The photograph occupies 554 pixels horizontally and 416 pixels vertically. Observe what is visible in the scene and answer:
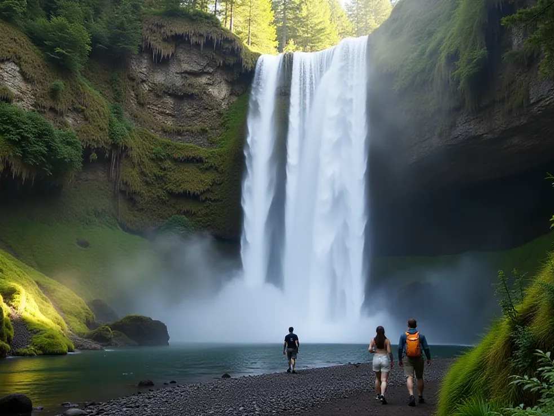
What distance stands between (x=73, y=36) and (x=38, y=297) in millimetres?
22094

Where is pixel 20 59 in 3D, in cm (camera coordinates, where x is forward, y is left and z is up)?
(3204, 1897, 1101)

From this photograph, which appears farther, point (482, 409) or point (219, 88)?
point (219, 88)

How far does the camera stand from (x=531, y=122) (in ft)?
81.0

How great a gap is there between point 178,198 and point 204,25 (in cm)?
1765

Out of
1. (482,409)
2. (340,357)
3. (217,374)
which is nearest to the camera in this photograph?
(482,409)

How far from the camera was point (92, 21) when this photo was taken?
1574 inches

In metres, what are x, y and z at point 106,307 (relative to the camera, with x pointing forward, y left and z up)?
(29.57, 11.55, -6.74)

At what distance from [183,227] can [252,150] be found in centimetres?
920

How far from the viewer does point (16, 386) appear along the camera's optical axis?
1012cm

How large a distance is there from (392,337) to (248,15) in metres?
42.3

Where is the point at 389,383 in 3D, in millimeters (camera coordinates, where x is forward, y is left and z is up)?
(11821, -2954, -4603)

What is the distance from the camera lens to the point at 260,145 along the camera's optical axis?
39.7 m

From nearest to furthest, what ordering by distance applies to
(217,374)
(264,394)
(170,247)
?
(264,394) < (217,374) < (170,247)

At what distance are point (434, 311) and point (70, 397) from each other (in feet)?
107

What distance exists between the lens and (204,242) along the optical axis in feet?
130

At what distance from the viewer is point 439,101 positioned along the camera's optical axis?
2845 cm

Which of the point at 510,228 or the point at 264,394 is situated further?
the point at 510,228

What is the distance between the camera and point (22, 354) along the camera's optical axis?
1653cm

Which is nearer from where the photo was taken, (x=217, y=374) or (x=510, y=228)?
(x=217, y=374)

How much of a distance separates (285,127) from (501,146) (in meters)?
17.5

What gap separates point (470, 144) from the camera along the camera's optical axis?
28.2 m

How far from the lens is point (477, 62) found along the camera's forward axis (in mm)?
24694
